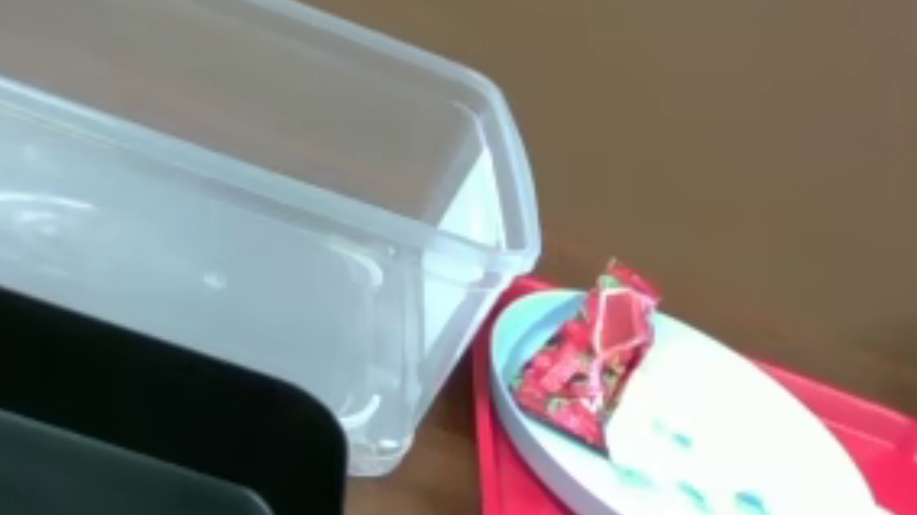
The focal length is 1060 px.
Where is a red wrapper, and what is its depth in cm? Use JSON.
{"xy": [565, 387], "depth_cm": 45.7}
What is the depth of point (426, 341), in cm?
36.2
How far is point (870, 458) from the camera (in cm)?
54.4
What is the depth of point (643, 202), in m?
0.63
